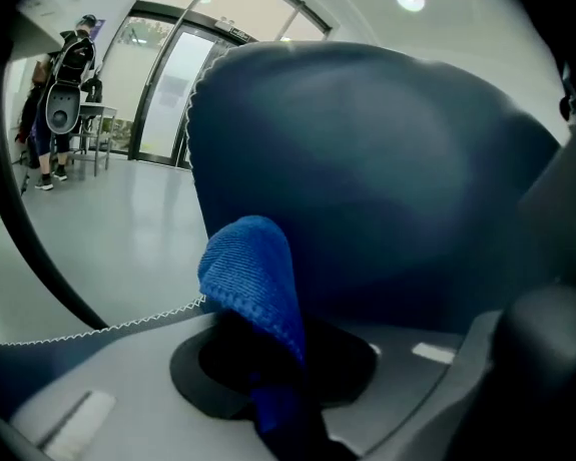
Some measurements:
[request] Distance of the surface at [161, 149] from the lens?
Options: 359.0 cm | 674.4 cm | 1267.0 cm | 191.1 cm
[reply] 191.1 cm
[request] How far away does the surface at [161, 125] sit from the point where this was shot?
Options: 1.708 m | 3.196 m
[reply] 1.708 m
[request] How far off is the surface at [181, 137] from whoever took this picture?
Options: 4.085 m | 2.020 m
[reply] 2.020 m
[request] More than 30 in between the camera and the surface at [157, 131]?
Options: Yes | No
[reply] Yes
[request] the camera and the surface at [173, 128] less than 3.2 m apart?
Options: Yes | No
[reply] Yes
